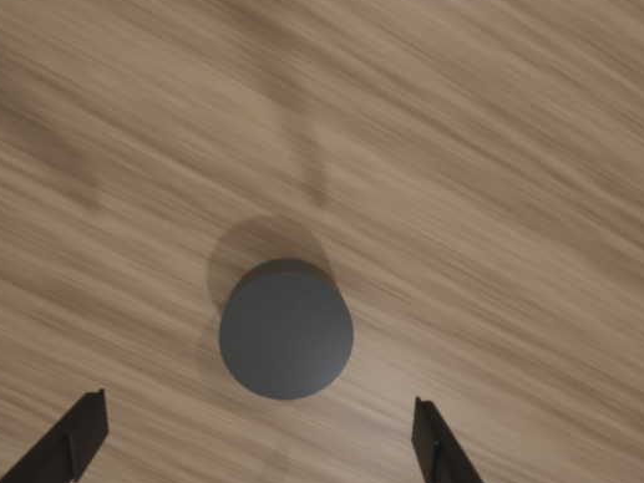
1. Need depth of the cap at (285,330) from the camera. Measure in cm. Tell me briefly.
That's 14.1 cm.
2. Need depth of the spot at (340,315) from the camera. Measure in cm. Tell me briefly.
That's 14.2 cm.
3. Need depth of the spot at (21,87) from the camera. Measure in cm. Tell me briefly.
That's 13.6 cm.
4. Need depth of the spot at (158,402) from the camera. Measure in cm. Tell me briefly.
That's 16.4 cm.
5. Need depth of the spot at (203,346) from the camera. Measure in cm. Tell me briefly.
That's 16.1 cm.
